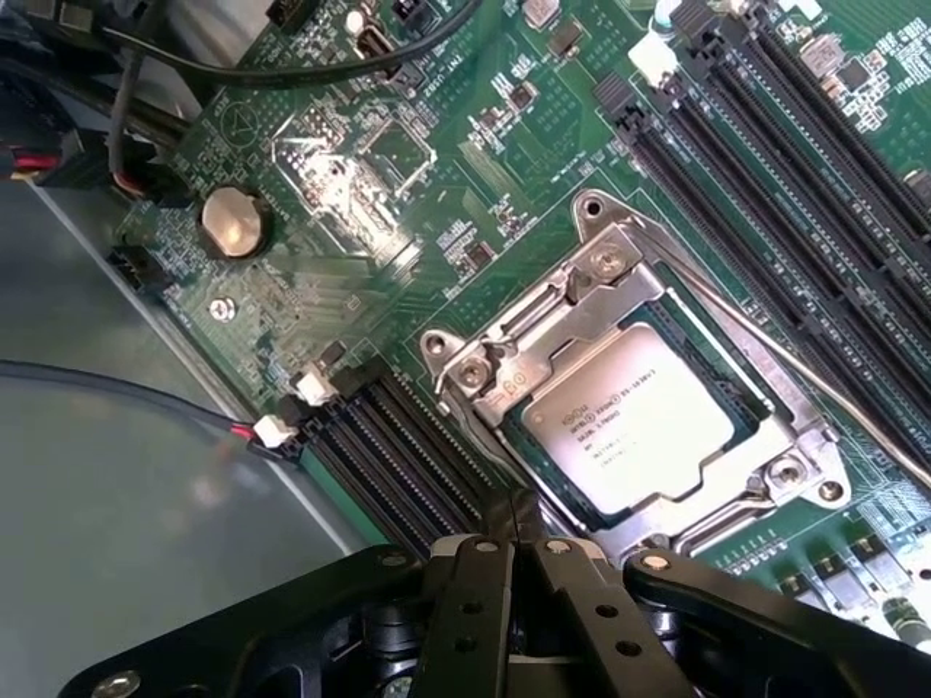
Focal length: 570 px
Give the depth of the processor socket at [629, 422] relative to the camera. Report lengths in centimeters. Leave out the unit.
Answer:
15
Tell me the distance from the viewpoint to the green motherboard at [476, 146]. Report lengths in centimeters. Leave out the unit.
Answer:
15
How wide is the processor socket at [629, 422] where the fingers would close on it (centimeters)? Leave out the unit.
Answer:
4
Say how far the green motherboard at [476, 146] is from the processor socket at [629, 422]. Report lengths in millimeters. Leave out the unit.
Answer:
83
